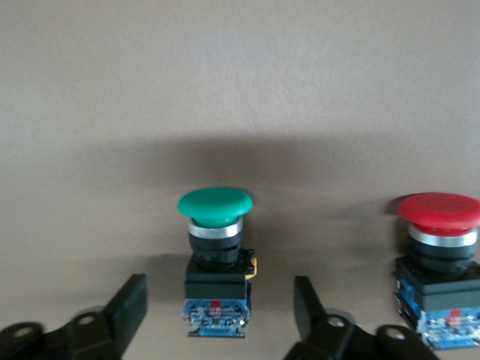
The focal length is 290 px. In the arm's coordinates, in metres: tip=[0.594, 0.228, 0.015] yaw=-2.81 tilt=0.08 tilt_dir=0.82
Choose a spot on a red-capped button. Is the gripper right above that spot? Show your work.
Red-capped button: at (439, 259)
Where the gripper would land: (222, 286)
Error right in the picture ≈ 0.112 m
Error up in the picture ≈ 0.020 m
Picture right, in the arm's axes = (cos(yaw), sin(yaw)) = (cos(-2.81), sin(-2.81)) = (-0.946, -0.326)
Picture up, in the arm's axes = (-sin(yaw), cos(yaw)) = (0.326, -0.946)
Move = error right · picture right + error up · picture up = 0.112 · (-0.946, -0.326) + 0.020 · (0.326, -0.946) = (-0.099, -0.055) m
New position = tip + move = (0.594, 0.228) + (-0.099, -0.055) = (0.495, 0.173) m
Length of the move = √((-0.099)² + (-0.055)²) = 0.113 m
Lined up (within 0.02 m)? 0.113 ≥ 0.02, so no
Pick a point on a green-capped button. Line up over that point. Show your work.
Green-capped button: at (216, 251)
Where the gripper would land: (222, 286)
Error right in the picture ≈ -0.003 m
Error up in the picture ≈ 0.023 m
Picture right, in the arm's axes = (cos(yaw), sin(yaw)) = (cos(-2.81), sin(-2.81)) = (-0.946, -0.326)
Picture up, in the arm's axes = (-sin(yaw), cos(yaw)) = (0.326, -0.946)
Move = error right · picture right + error up · picture up = -0.003 · (-0.946, -0.326) + 0.023 · (0.326, -0.946) = (0.010, -0.021) m
New position = tip + move = (0.594, 0.228) + (0.010, -0.021) = (0.604, 0.207) m
Length of the move = √(0.010² + (-0.021)²) = 0.023 m
Already lined up (within 0.02 m)? 0.023 ≥ 0.02, so no
